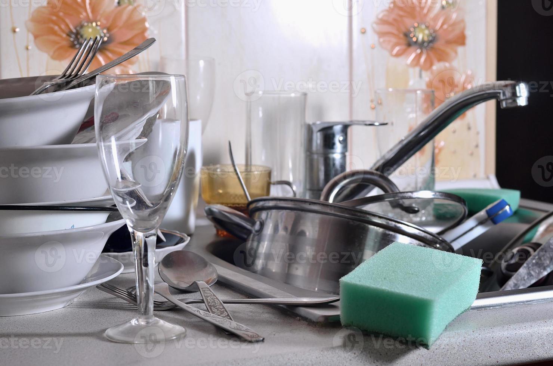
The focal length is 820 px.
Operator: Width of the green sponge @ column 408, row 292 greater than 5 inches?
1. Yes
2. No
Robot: 2
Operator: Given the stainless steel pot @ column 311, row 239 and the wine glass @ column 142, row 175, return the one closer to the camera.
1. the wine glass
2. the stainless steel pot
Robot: 1
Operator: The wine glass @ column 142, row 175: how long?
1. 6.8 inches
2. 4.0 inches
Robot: 1
